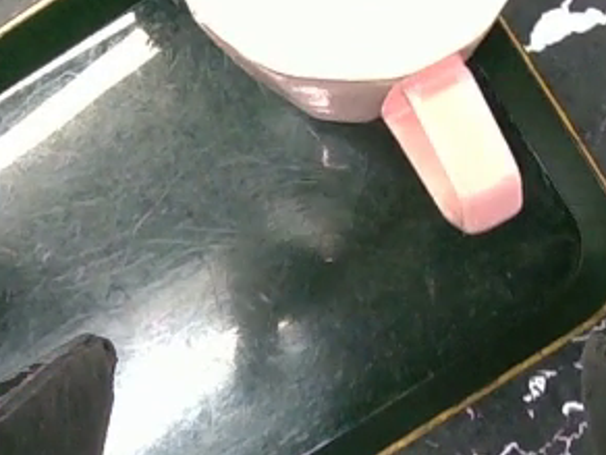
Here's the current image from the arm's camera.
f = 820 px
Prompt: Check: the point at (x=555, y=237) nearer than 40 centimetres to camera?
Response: Yes

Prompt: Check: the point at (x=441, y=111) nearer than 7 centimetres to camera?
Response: No

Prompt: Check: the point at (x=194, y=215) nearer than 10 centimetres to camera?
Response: No

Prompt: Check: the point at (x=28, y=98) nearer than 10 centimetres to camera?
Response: No

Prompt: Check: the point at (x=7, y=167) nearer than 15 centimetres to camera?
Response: No

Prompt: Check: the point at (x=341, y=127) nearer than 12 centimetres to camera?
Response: No

